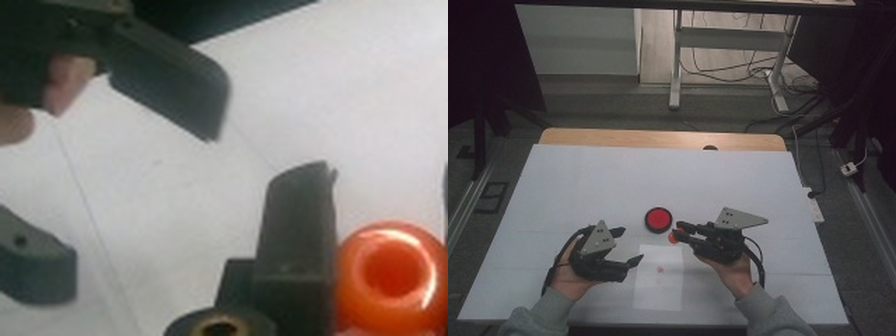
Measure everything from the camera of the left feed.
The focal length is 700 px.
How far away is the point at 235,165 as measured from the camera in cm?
37.7

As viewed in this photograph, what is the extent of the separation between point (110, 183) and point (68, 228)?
0.038 meters

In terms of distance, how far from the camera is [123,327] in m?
0.292

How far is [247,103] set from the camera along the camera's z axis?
433mm

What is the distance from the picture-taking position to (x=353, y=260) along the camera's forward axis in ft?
0.295

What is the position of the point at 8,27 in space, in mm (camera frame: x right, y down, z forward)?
(-61, -41, 213)

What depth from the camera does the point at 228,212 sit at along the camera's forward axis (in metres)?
0.342

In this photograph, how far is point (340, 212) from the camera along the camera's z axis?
1.045 ft

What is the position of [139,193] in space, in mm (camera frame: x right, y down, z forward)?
(-43, 14, 378)

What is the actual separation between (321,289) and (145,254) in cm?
26.5

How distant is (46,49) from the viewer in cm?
21.7

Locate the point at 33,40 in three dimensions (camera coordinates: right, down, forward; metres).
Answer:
(-0.055, -0.037, 0.215)

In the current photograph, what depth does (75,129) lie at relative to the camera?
1.519 ft

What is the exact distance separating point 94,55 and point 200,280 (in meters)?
0.122

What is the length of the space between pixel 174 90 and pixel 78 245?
158 mm

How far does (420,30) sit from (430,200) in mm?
195

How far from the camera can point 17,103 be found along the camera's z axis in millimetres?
235

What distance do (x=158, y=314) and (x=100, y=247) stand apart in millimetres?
64
